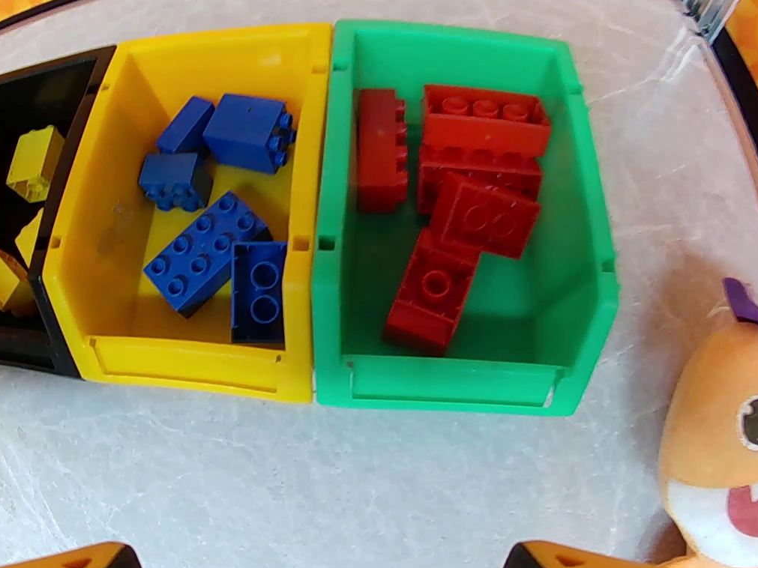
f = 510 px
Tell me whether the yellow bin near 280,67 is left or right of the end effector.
Left
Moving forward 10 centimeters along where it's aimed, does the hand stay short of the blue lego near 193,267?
Yes
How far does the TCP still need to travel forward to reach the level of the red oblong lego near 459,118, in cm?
18.0 centimeters
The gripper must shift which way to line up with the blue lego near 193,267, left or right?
Left
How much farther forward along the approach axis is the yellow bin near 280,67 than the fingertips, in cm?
21.7 centimeters
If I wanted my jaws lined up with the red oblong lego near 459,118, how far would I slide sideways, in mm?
Right by 69 millimeters
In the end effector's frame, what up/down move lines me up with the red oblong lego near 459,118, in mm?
Up by 65 millimeters
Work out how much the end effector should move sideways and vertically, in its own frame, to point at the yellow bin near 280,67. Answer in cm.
Left by 1.8 centimeters, up by 8.7 centimeters
